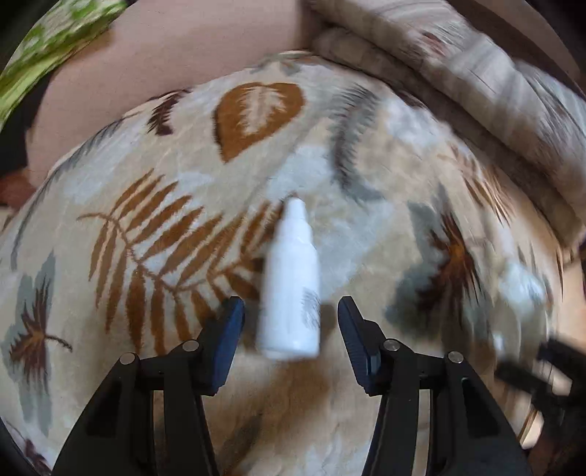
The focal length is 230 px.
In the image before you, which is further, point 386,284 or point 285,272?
point 386,284

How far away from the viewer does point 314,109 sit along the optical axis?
222 mm

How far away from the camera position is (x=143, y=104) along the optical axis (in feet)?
0.704

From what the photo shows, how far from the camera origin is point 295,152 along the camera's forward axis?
0.182 metres

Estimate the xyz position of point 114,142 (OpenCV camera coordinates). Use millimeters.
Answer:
(-197, -112, 173)

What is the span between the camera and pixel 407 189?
7.13 inches

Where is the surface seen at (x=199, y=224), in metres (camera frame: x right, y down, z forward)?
(-0.061, -0.013, 0.140)

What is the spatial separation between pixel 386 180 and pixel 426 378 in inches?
6.56

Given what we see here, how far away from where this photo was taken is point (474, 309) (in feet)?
0.454

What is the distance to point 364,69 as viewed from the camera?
30.6cm

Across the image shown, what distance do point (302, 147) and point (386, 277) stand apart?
0.129 m

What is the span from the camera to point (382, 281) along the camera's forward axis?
14.2 cm

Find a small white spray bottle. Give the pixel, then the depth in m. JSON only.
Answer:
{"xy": [290, 286], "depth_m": 0.102}

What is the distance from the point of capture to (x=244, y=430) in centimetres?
9.0

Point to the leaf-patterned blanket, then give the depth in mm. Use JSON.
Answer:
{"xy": [146, 204], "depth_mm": 142}

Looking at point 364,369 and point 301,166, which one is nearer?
point 364,369

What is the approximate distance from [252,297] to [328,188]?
0.328 ft

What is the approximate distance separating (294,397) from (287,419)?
0.015 metres

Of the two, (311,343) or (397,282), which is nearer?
(311,343)
